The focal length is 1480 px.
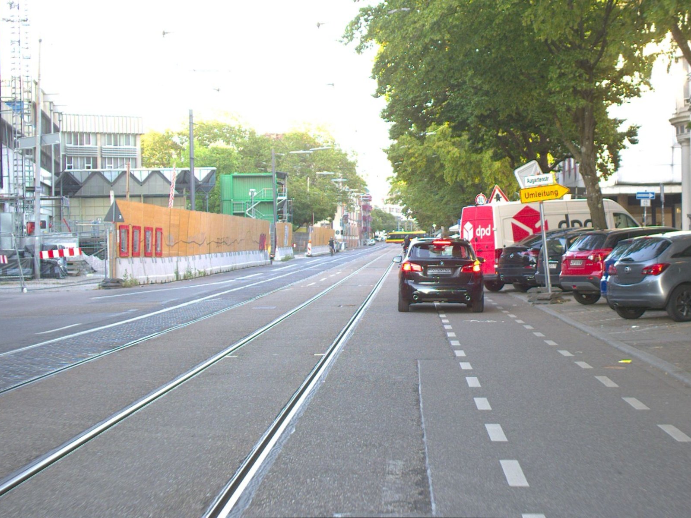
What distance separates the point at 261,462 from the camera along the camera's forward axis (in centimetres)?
1014

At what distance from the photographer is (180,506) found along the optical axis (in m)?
8.48

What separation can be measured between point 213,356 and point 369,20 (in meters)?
16.9

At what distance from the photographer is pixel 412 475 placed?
9.64 m

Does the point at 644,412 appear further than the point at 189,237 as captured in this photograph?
No

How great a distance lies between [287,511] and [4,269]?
1731 inches

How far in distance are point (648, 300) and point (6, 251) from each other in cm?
3115

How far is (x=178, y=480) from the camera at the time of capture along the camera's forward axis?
31.0 ft

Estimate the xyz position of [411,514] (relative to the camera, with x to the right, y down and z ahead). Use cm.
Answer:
(37, 143, 832)

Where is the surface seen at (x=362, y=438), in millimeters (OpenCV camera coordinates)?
(127, 1378, 11435)

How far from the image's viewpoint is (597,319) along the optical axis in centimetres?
2666

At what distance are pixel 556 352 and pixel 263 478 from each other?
10964mm

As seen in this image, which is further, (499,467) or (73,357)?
(73,357)

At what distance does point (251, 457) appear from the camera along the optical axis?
33.8 feet

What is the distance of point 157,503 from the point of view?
8575 millimetres

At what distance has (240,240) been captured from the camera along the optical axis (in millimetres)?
78711

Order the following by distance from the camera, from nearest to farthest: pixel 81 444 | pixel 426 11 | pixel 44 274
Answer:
1. pixel 81 444
2. pixel 426 11
3. pixel 44 274

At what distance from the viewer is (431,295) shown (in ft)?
98.9

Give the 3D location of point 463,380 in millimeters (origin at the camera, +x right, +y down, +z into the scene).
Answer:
(1271, 1296, 15903)

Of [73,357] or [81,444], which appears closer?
[81,444]

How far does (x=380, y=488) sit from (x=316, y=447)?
1.94 meters

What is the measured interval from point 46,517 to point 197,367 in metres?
9.82

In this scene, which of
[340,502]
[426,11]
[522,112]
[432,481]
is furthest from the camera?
[522,112]
